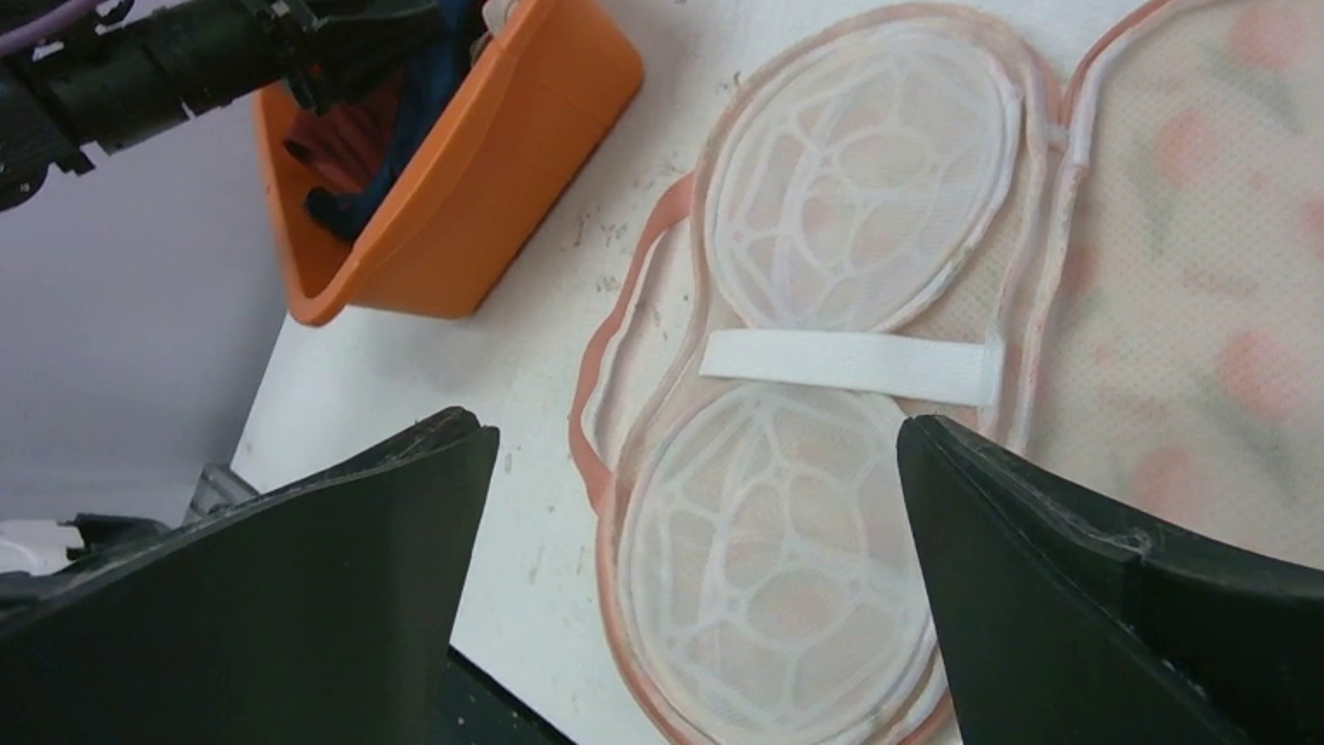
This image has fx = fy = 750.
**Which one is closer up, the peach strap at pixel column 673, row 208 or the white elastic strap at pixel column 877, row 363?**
the white elastic strap

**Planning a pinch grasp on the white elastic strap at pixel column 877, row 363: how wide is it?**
2.3 cm

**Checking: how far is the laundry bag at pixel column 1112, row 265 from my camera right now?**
26.6 cm

